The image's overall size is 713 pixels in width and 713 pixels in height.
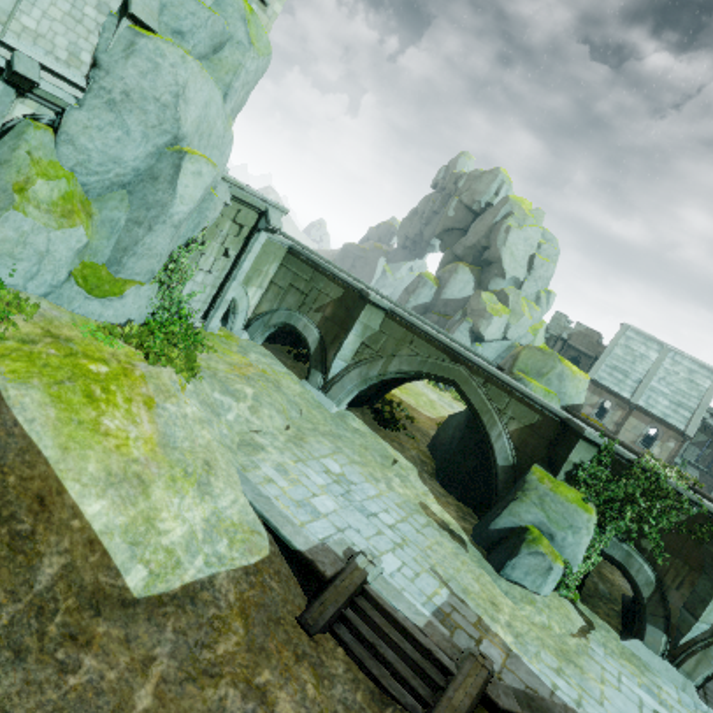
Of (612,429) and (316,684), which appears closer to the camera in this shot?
(316,684)

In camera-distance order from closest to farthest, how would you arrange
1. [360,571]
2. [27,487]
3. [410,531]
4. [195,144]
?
[27,487] → [360,571] → [195,144] → [410,531]

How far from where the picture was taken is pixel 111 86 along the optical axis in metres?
14.0

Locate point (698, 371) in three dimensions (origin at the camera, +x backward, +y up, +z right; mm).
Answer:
(-49688, -933, 29127)

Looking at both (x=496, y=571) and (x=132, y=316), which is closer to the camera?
(x=132, y=316)

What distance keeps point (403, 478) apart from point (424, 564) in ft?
17.4

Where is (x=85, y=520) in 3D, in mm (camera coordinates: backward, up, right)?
(-10347, -2856, -4849)

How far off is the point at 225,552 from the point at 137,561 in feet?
6.69

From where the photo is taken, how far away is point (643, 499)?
1908 cm

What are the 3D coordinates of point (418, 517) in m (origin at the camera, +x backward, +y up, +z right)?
(-18.77, -4.95, 1.95)

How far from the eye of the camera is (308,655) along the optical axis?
38.5 feet

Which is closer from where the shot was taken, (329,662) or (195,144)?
(329,662)

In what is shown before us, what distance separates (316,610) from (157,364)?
23.5 ft

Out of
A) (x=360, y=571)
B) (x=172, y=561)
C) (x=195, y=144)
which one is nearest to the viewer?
(x=172, y=561)

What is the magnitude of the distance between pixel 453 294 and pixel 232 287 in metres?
35.4

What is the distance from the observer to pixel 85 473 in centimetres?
1081

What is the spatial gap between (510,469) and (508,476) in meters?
0.25

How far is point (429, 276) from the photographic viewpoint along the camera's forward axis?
184 ft

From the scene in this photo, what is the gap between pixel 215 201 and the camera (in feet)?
56.1

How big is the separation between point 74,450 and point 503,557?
13026 millimetres

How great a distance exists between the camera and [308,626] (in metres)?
12.4

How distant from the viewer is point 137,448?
1238 centimetres

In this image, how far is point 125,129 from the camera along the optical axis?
47.4 ft
